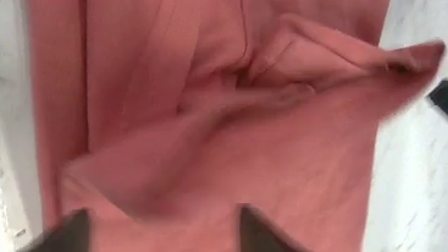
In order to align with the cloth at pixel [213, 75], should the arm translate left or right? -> right
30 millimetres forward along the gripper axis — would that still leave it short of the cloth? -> yes
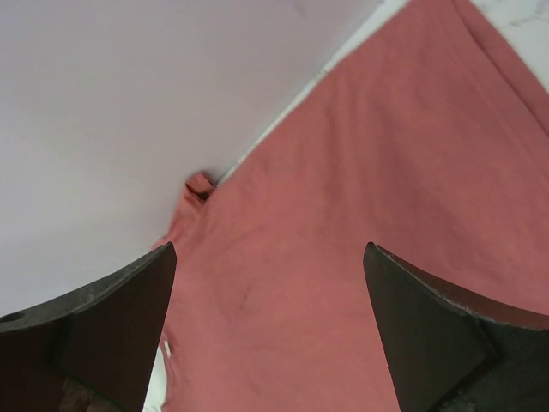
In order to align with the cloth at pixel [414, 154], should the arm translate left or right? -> right
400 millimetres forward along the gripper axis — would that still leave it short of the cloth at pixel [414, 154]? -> no
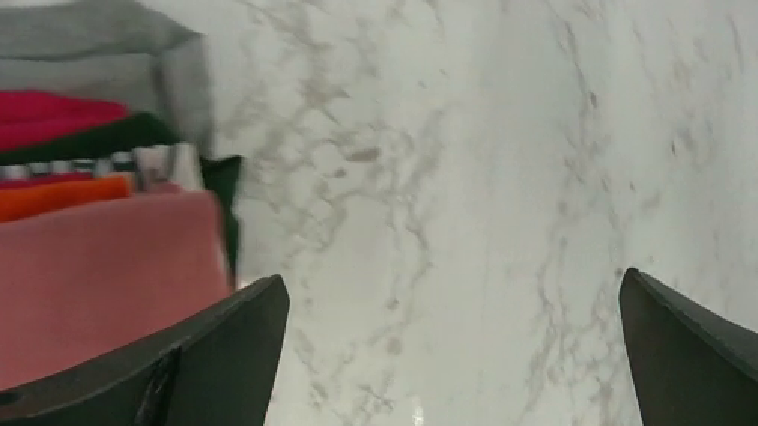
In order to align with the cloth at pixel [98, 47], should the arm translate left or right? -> left
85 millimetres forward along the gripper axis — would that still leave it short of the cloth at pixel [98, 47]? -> yes
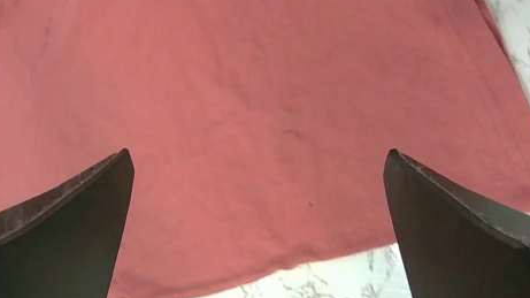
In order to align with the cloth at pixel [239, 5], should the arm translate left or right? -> left
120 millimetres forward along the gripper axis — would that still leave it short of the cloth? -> yes
